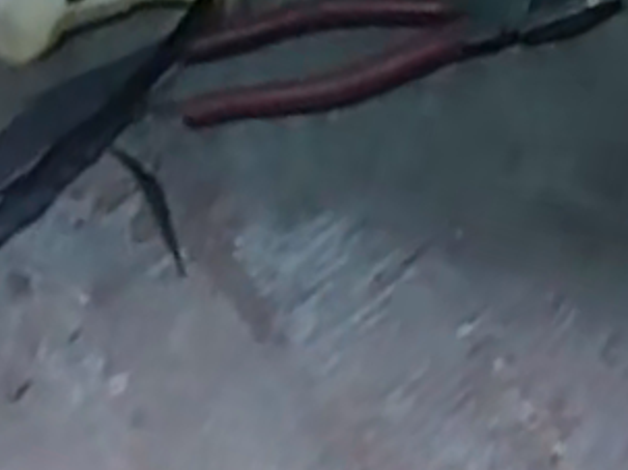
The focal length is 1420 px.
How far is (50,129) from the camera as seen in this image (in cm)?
64.7

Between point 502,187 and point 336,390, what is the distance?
0.370 ft

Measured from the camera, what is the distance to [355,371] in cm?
59.7

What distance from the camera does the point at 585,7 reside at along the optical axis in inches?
24.68

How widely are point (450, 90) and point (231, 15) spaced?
10.5 cm

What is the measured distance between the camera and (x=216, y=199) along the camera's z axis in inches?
24.82

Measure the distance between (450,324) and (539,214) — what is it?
61mm

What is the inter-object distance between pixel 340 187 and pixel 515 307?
0.094m

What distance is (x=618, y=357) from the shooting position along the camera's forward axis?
0.583 metres

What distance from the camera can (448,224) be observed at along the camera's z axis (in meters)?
0.611

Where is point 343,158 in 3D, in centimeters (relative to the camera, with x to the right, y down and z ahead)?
(1.3, -3.4, 62.7)

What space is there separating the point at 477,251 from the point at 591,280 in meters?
0.050

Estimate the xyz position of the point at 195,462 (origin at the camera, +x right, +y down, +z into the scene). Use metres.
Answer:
(-0.049, 0.095, 0.594)

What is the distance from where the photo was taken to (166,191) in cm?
63.1

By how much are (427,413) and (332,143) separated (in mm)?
128

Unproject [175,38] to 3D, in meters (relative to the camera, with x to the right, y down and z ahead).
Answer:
(-0.061, -0.088, 0.650)

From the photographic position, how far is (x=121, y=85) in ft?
2.128

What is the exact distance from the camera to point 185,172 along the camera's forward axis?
63.4 cm
